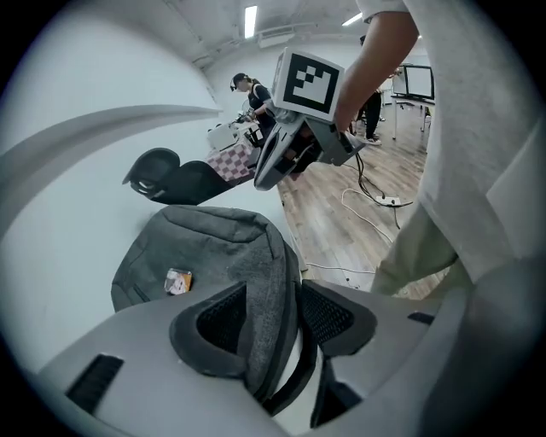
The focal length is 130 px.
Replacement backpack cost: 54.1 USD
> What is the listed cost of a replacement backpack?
The listed cost of a replacement backpack is 54.1 USD.
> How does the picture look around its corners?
The corners are dark, with the scene inside a rounded fisheye view.
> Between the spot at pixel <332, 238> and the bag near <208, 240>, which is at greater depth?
spot at pixel <332, 238>
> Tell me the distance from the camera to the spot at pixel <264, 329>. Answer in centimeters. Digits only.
8.7
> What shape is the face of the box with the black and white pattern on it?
Roughly square
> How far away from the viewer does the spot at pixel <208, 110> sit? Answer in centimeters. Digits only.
209.4
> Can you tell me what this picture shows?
A wide-angle view from a gripper shows a dark grey backpack on a white surface, with a person nearby holding a device topped by a black and white marker, and others further back in a room with a wood-look floor.
